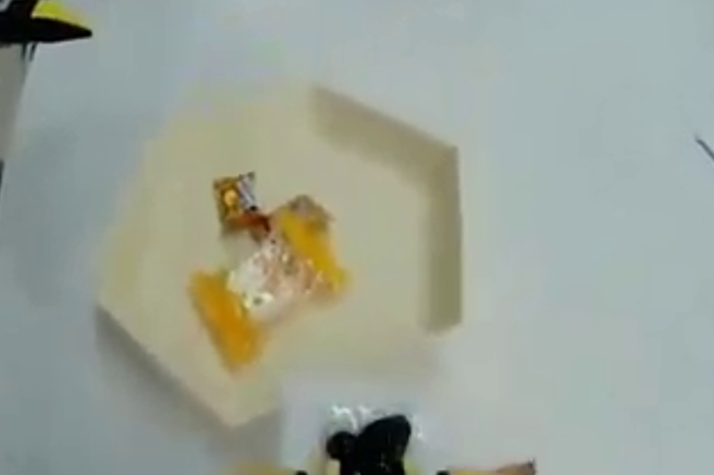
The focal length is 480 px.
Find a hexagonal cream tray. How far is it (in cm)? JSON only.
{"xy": [311, 141], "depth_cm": 32.1}
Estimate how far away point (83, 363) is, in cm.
24.0
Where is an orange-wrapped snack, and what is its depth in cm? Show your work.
Pixel: (239, 301)
Endpoints: (208, 329), (329, 238)
Span in the image = √((329 - 208)² + (329 - 238)²) = 151 px
True span ≈ 8.1 cm
Distance = focal length · true span / span in the image = 480 · 8.1 / 151 = 25.7 cm
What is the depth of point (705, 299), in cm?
26.4
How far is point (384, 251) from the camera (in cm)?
27.4
